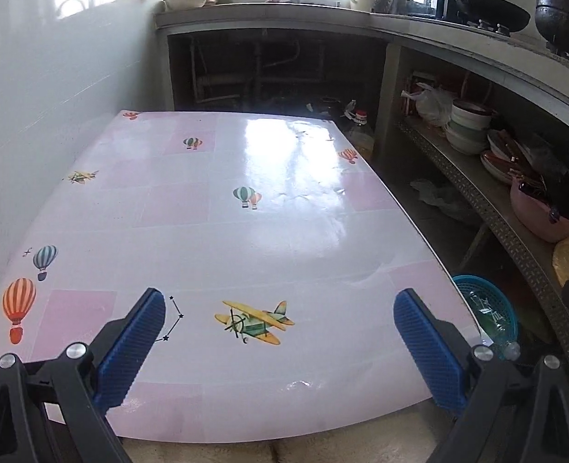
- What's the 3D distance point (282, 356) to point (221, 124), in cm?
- 50.5 cm.
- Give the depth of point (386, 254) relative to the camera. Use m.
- 0.313 m.
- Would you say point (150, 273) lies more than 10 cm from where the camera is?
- Yes.
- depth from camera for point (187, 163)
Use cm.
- 44.7 cm.
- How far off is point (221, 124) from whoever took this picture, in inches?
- 22.6 in.
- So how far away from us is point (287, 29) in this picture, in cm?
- 103.3 cm.
